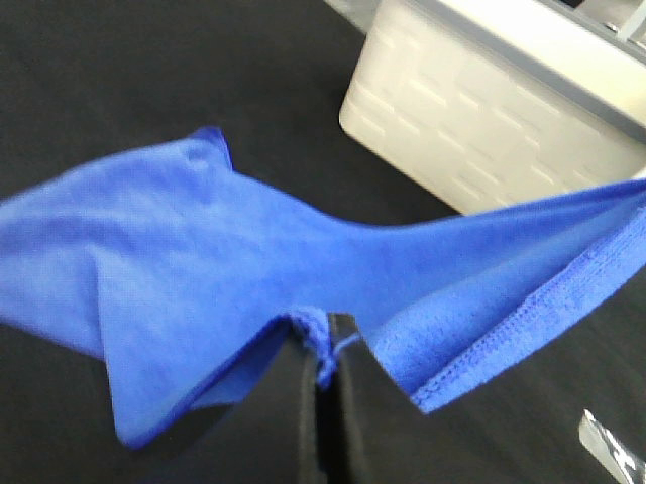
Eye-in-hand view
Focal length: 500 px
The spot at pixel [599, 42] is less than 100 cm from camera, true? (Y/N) Y
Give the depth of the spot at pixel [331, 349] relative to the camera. 9.8 cm
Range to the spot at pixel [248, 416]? 7.5 cm
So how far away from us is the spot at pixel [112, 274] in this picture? 38.4 cm
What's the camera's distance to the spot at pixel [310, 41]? 77.6 cm
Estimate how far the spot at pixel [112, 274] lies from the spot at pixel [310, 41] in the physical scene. 52.5 cm
